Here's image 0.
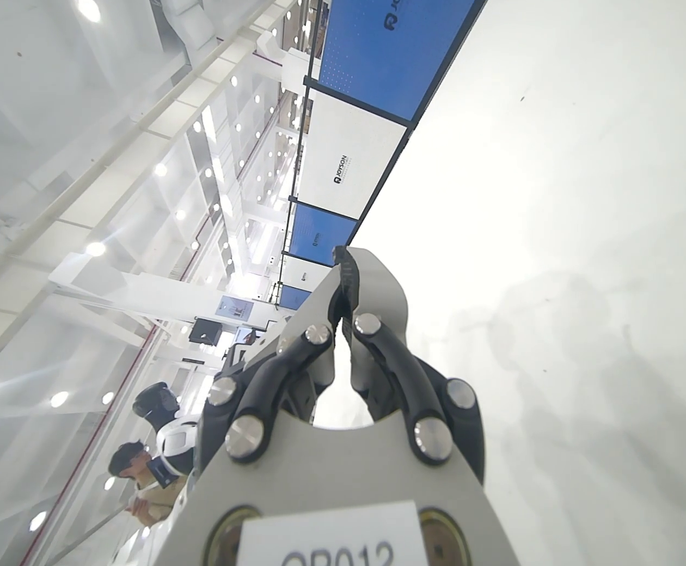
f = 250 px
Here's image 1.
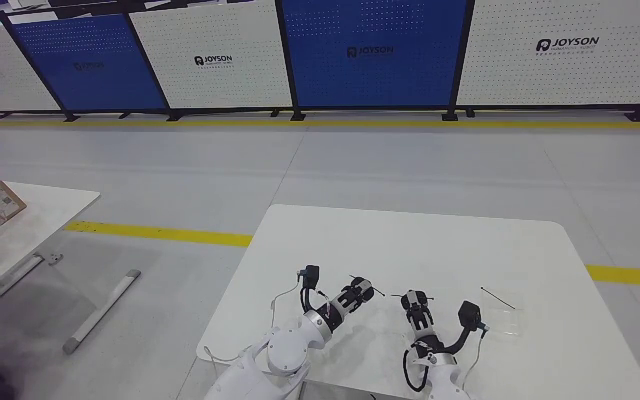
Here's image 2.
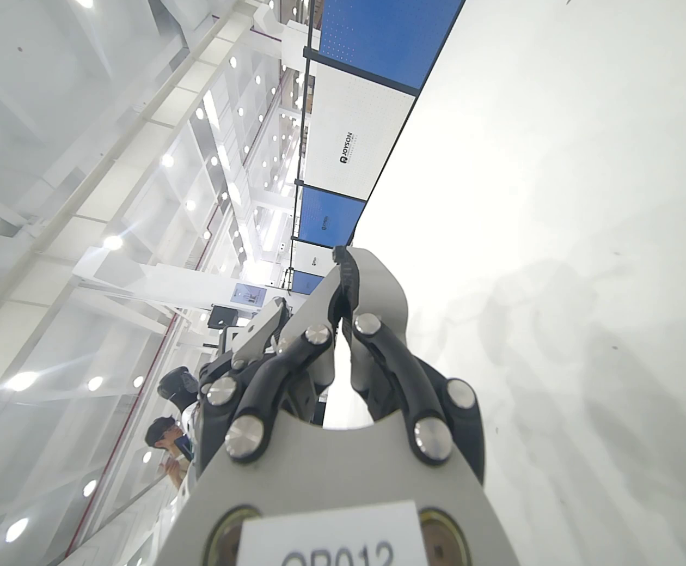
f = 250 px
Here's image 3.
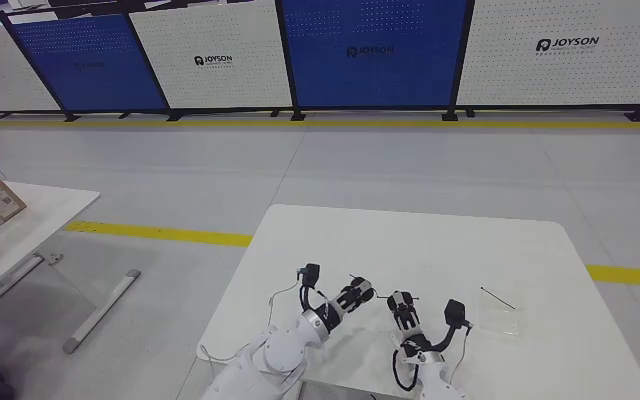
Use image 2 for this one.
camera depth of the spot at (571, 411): 9.0 cm
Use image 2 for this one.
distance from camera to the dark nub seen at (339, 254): 12.7 cm
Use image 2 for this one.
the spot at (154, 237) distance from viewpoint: 434.1 cm
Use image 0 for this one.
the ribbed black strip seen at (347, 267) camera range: 11.1 cm
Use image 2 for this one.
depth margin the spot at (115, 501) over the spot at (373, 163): 221.9 cm
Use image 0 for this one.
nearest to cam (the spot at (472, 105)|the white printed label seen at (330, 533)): the white printed label seen at (330, 533)
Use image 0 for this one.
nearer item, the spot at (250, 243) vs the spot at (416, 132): the spot at (416, 132)
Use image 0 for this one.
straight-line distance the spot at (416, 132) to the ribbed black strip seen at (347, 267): 41.5 cm
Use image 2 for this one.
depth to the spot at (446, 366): 17.4 cm
